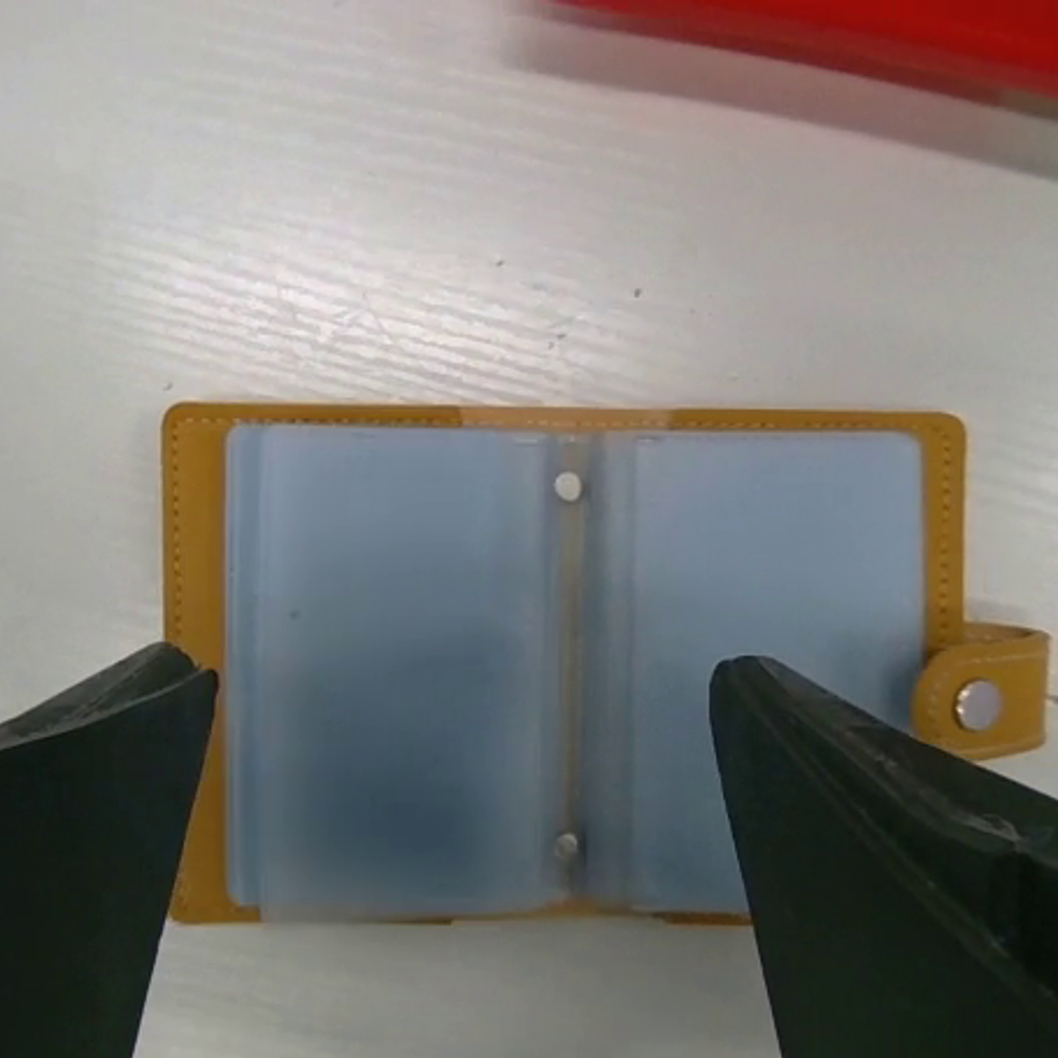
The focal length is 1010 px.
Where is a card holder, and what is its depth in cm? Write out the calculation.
Position in the image: (470, 582)
Opposite edges: (605, 412), (605, 910)
Size in the image = 910 - 412 = 498 px
Real size ≈ 10.1 cm
Distance = focal length · real size / size in the image = 1010 · 10.1 / 498 = 20.5 cm
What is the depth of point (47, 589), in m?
0.205
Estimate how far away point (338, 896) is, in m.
0.205
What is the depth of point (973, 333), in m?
0.202
